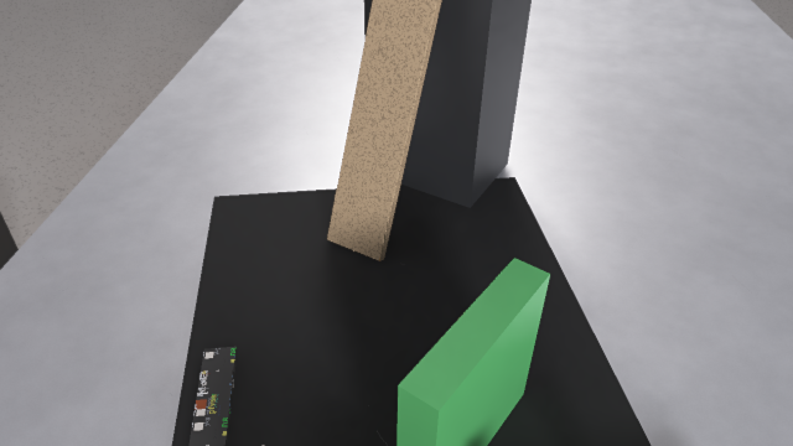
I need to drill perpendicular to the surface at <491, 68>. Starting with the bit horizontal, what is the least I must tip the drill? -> around 0 degrees
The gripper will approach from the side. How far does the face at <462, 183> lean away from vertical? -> around 0 degrees
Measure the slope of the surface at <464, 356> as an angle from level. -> around 0 degrees
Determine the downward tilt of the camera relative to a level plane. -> around 38 degrees
